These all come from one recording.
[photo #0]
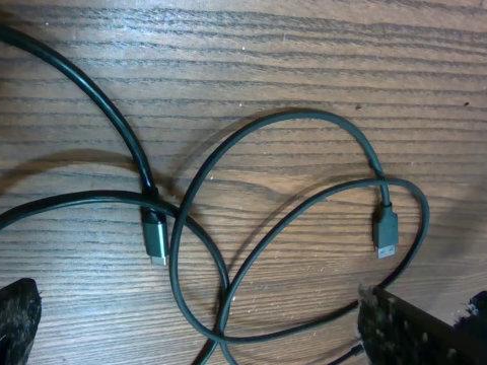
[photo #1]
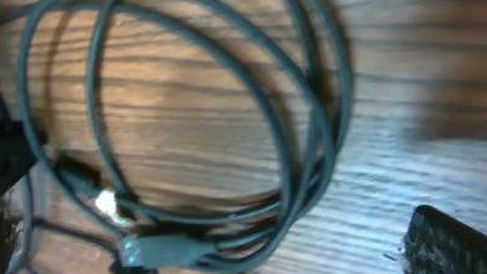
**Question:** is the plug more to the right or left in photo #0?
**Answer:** Right.

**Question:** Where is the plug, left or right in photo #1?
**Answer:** Left.

